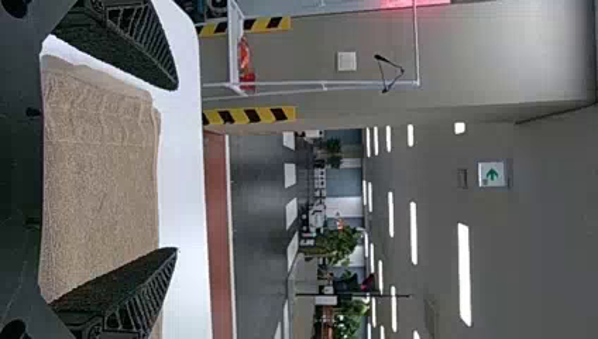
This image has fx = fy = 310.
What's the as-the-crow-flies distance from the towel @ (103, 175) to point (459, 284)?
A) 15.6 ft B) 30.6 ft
A)
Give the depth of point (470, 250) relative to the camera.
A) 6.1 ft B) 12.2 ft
B)
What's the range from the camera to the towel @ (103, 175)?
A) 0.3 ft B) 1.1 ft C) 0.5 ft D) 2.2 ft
B)
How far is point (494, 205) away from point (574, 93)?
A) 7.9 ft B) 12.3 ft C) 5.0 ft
C)
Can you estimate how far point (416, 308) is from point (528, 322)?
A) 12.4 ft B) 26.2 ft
A)
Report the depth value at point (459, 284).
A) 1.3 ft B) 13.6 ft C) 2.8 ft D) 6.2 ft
B)
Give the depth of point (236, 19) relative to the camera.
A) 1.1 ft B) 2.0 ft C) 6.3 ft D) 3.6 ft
C)
